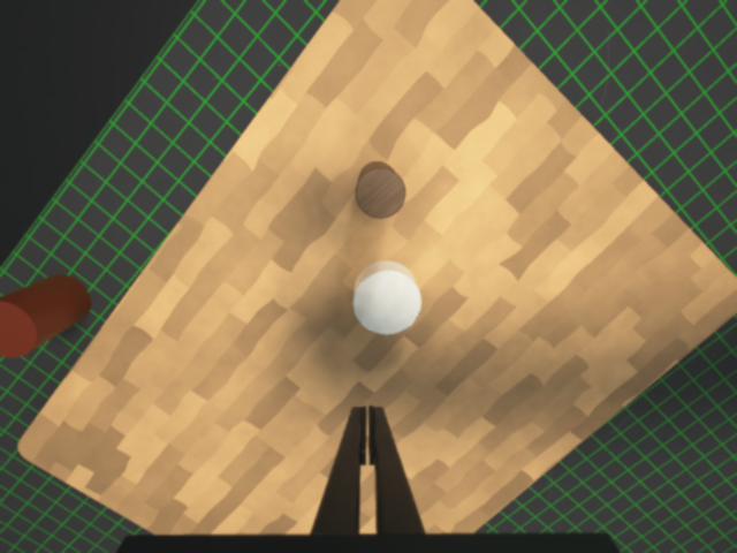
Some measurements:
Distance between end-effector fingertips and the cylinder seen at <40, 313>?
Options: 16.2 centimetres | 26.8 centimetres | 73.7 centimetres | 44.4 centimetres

26.8 centimetres

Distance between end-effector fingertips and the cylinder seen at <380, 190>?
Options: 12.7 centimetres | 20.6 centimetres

12.7 centimetres

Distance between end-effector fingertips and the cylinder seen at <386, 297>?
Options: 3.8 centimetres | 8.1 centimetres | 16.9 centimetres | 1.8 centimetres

16.9 centimetres

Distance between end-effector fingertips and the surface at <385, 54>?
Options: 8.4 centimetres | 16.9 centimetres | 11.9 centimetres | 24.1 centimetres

24.1 centimetres

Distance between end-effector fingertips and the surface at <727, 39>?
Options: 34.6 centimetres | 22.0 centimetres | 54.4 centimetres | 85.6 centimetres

34.6 centimetres

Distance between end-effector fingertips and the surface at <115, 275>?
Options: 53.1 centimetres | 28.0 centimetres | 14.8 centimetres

28.0 centimetres

